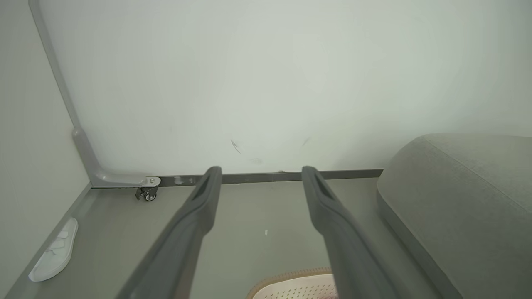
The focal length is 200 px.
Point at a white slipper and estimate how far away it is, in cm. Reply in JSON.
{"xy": [54, 260], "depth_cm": 45.7}
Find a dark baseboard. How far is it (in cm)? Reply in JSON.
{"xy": [335, 175], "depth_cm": 87.7}
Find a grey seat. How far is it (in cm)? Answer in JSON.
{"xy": [455, 182], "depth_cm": 45.3}
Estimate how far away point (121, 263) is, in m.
0.505
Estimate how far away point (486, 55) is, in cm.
67.1
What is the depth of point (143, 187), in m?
0.664
